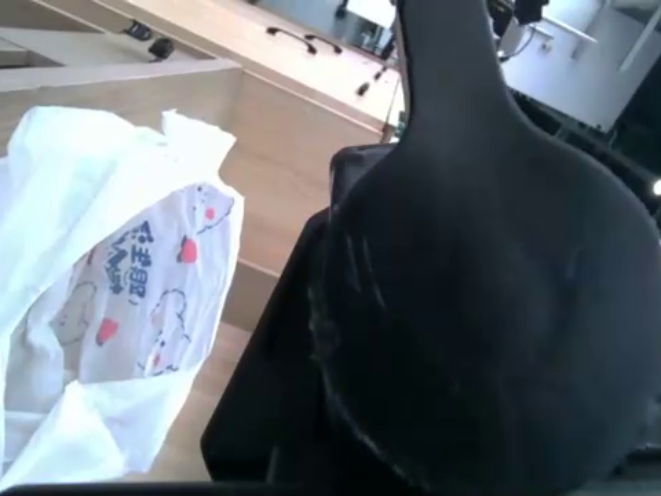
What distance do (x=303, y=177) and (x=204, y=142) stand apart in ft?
1.587

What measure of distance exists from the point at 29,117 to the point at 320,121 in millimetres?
496

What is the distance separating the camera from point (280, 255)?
2.791 feet

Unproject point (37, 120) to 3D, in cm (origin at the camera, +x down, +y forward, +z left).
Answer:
(-8.3, 30.6, 18.8)

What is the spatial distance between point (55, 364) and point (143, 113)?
0.891ft

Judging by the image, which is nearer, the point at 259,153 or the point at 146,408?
the point at 146,408

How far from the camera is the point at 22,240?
29.9 cm

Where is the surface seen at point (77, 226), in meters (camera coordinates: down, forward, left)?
(-0.014, 0.299, 0.159)

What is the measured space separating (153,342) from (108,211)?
0.795ft

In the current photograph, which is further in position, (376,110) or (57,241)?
(376,110)

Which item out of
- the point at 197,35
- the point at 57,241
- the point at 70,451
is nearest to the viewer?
the point at 57,241

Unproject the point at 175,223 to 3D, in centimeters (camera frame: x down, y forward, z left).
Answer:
(-2.6, 48.7, 16.0)

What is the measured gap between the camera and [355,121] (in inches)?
29.32

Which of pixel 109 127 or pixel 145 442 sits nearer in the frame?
pixel 109 127

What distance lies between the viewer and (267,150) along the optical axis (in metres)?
0.784

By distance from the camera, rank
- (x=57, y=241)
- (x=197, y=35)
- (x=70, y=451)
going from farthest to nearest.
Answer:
(x=197, y=35), (x=70, y=451), (x=57, y=241)

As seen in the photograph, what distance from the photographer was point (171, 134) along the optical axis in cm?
31.0

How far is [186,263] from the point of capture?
494 millimetres

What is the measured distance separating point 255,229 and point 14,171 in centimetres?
54.1

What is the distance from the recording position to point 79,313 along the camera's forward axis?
19.98 inches

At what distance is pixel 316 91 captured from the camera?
2.435 feet

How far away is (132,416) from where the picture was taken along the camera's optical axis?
465 mm

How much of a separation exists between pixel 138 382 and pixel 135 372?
0.073 ft
